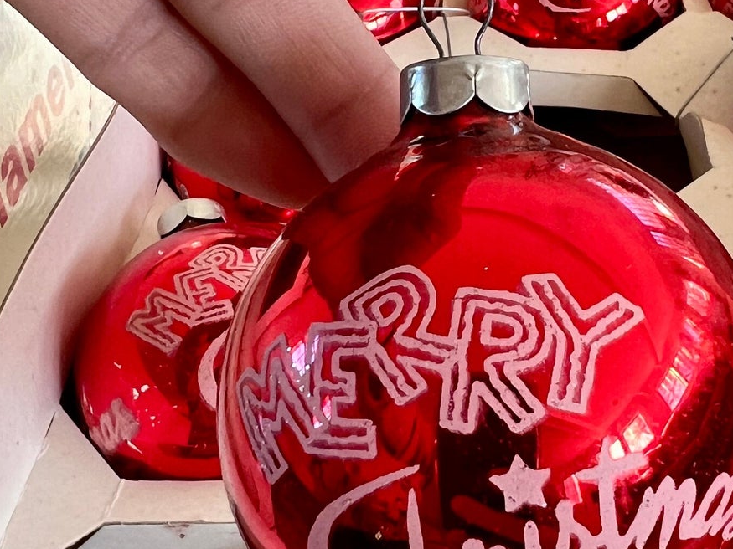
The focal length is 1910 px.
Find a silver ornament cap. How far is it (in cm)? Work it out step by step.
Pixel: (465, 84)
Endpoints: (400, 88), (528, 81)
Size in pixels = sqrt((528 - 400)**2 + (88 - 81)**2) = 128 px
Actual size ~ 1.6 cm
Depth = focal length * actual size / size in pixels = 1910 * 1.6 / 128 = 23.9 cm
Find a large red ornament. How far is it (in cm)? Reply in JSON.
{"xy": [496, 402], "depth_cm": 20.9}
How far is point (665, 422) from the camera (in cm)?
21.3
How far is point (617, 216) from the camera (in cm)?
22.1
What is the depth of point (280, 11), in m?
0.292
